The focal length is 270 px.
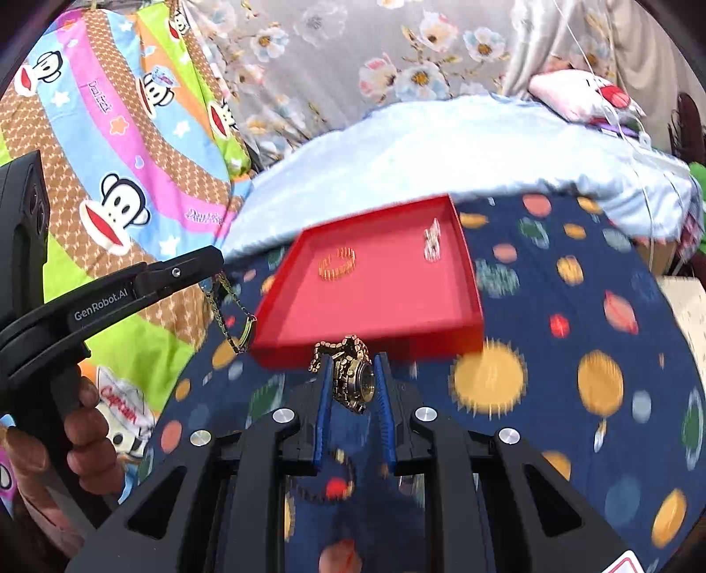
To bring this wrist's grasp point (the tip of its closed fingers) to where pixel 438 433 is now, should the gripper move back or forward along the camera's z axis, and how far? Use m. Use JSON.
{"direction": "back", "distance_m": 0.063}

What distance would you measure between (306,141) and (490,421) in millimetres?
1290

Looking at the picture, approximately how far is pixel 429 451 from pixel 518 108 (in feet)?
3.747

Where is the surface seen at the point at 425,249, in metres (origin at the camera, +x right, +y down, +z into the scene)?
(0.096, -0.064, 0.357)

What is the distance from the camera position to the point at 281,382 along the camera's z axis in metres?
0.286

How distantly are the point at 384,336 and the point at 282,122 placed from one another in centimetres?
120.7

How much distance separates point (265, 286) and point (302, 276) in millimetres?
85

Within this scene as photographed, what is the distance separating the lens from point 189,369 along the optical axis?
0.367 m

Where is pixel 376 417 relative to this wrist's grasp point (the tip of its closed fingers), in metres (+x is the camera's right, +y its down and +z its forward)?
(0.018, 0.069, 0.094)

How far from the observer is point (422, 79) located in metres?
0.819

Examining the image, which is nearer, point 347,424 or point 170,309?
point 347,424

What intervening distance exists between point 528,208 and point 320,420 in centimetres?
42.0

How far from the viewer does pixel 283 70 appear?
2.681 feet

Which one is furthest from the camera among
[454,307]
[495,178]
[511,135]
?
[511,135]

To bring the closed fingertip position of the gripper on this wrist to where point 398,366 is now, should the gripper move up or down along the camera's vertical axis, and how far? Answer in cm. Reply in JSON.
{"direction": "down", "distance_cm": 2.9}

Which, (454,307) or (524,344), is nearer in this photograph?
(524,344)

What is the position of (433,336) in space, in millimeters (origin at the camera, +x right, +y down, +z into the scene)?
(64, 32, 213)

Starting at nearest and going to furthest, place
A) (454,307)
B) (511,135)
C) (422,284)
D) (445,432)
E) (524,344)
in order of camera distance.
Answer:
1. (445,432)
2. (524,344)
3. (454,307)
4. (422,284)
5. (511,135)

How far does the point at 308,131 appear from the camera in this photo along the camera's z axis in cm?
107.2

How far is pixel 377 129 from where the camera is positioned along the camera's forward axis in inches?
35.31

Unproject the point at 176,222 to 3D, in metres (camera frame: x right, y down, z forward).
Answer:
(-0.460, -0.191, 0.578)

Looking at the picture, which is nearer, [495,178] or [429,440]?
[429,440]

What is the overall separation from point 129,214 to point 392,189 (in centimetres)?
61.0

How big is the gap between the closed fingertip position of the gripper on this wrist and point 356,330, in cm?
17.6

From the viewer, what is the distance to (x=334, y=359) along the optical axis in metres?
0.127

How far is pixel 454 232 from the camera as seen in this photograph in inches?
14.33

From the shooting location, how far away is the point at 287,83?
34.28 inches
